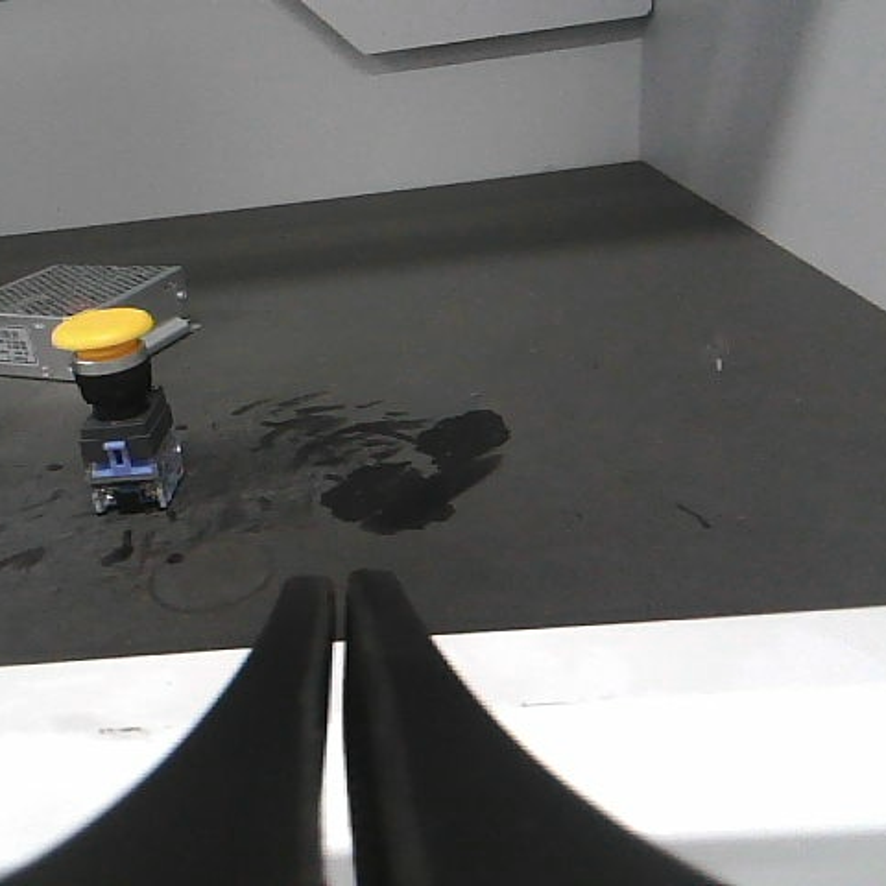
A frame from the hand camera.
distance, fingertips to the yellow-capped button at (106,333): 24 cm
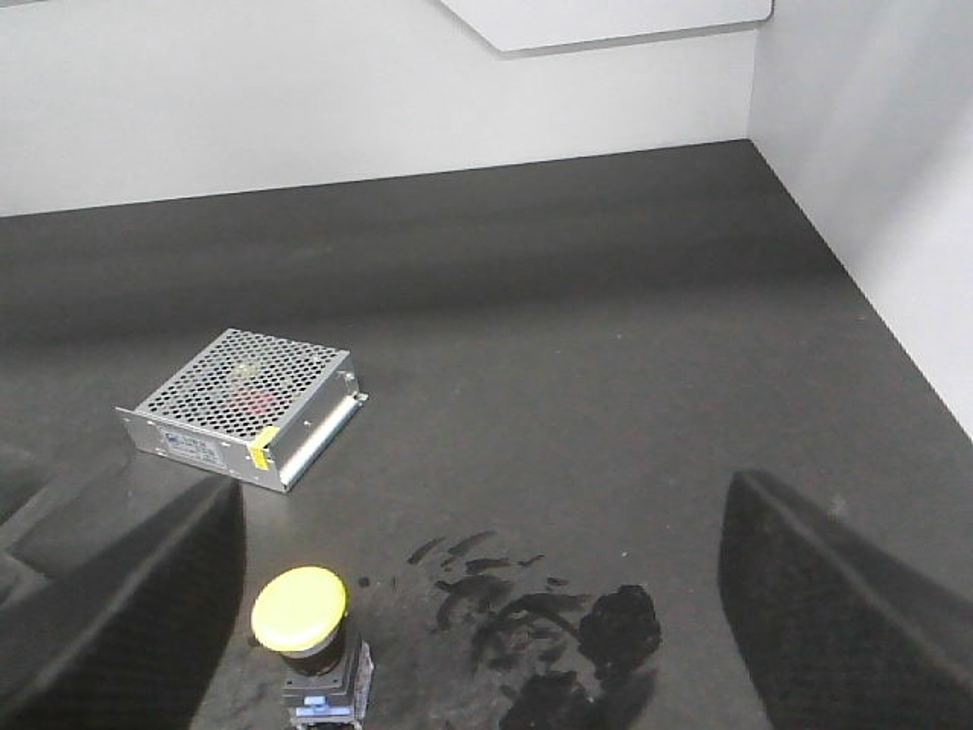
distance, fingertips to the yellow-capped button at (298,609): 22 cm
